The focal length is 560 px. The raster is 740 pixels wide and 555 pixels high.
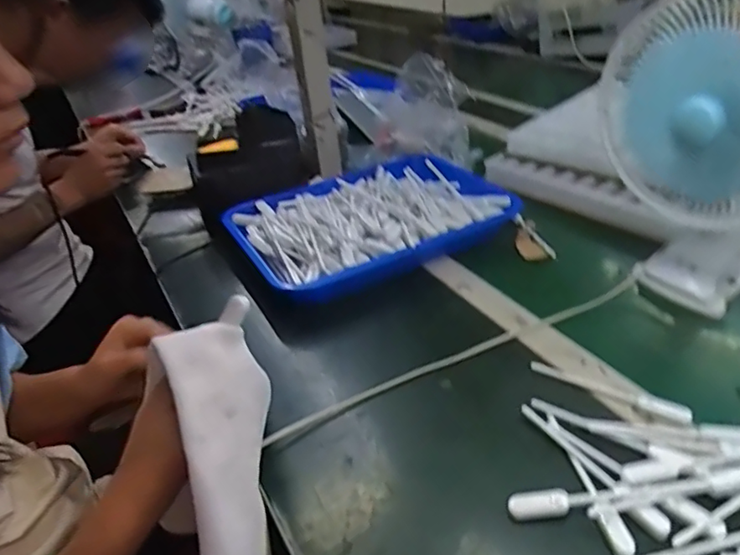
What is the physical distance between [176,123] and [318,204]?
824 mm

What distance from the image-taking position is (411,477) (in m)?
0.460

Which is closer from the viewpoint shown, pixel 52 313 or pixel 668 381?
pixel 668 381

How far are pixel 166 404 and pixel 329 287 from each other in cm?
26.8

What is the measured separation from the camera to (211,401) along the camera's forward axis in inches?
15.52

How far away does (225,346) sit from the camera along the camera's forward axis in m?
0.408

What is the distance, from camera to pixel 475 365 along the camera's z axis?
56.5 centimetres

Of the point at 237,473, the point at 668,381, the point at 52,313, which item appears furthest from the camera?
the point at 52,313

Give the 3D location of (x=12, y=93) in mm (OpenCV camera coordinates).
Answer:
(-228, -117, 368)

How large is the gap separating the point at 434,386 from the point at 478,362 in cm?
5.8

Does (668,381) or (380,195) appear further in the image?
(380,195)

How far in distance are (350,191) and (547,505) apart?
518 millimetres

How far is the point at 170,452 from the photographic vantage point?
0.421 meters

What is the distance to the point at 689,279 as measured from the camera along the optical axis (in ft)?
2.007

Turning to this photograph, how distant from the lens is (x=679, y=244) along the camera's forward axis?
63.5cm

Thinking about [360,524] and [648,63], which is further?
[648,63]

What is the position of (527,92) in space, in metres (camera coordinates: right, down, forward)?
(0.608, -0.712, 2.124)

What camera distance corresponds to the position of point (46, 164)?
1.065 meters

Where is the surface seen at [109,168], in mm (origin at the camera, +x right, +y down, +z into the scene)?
(-495, -207, 1089)

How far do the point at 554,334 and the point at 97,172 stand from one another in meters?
0.895

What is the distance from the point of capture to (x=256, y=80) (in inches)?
61.85

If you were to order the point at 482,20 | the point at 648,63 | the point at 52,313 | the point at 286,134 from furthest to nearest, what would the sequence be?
the point at 482,20
the point at 52,313
the point at 286,134
the point at 648,63

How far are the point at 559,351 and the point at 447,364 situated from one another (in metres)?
0.118
